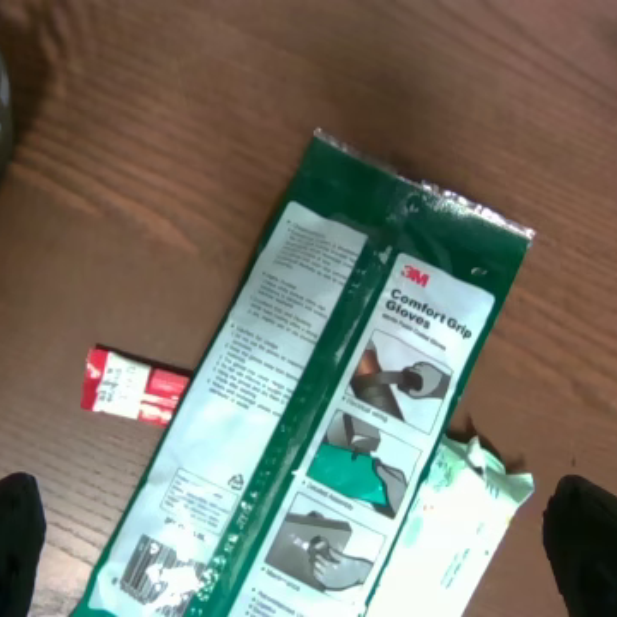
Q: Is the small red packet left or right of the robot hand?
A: Left.
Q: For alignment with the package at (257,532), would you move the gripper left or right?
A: Left.
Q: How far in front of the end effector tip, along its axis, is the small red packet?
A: Around 188 mm.
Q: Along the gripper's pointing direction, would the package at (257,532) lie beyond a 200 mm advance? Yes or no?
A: No.
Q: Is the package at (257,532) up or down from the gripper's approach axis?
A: Down.
